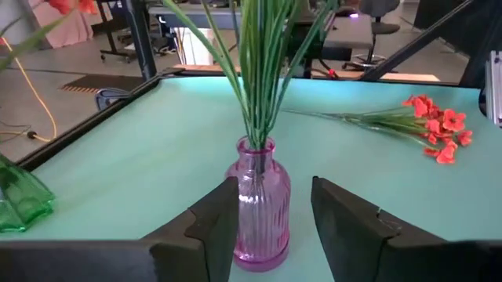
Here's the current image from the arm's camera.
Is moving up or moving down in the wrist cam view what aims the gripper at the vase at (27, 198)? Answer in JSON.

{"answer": "down"}

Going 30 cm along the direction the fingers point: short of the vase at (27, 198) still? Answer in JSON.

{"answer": false}

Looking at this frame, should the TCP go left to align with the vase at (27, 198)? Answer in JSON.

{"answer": true}

